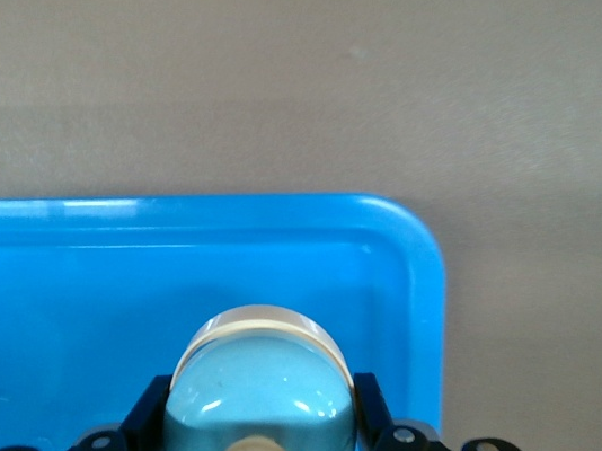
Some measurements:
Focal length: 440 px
Is the surface at (167, 401) further away from the camera than the surface at (218, 41)? no
At what distance from the camera does the surface at (556, 184) appear? Reply in plain English. Around 8.0 in.
Estimate depth: the surface at (582, 223). Reply in plain English. Around 8.0 in.
From this vantage point, how far off is the surface at (143, 62)? Reply in plain English. About 7.9 in from the camera.
Tell me the distance from the viewpoint to the surface at (118, 164). Reply in plain English. 8.1 in, roughly.
How distant is the surface at (167, 401) from the surface at (556, 184)? Reply in plain English. Close to 7.4 in.
how far away is the surface at (118, 164) from the surface at (218, 41)
Reply in plain English. Around 2.9 in.
